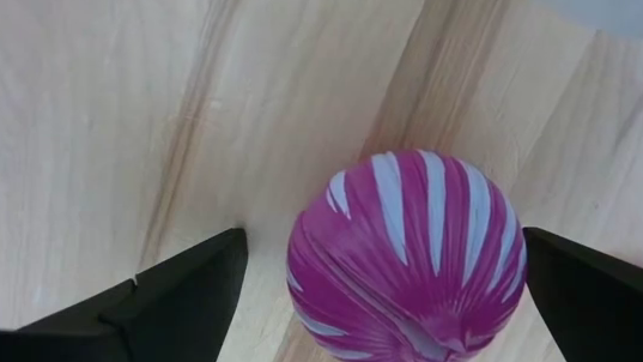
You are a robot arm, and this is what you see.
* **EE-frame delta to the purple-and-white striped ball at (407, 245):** Right 0.1cm, up 1.7cm, back 2.8cm.
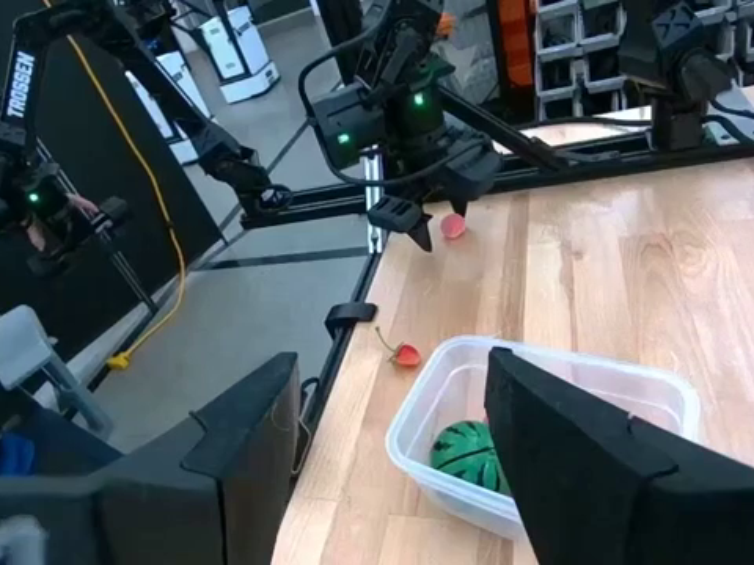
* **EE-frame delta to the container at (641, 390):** Right 18.0cm, down 12.0cm, forward 18.1cm.
